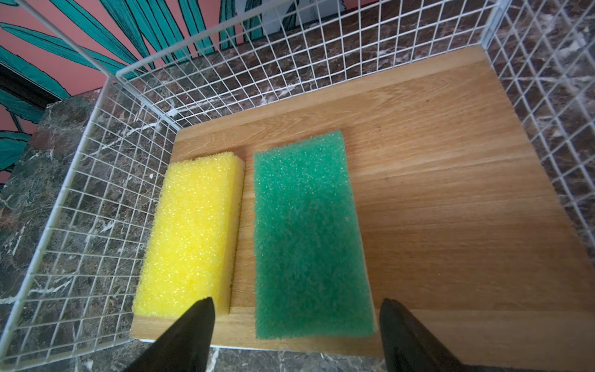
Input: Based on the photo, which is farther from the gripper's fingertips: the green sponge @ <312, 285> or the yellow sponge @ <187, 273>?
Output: the yellow sponge
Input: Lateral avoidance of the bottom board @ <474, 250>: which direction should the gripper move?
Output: left
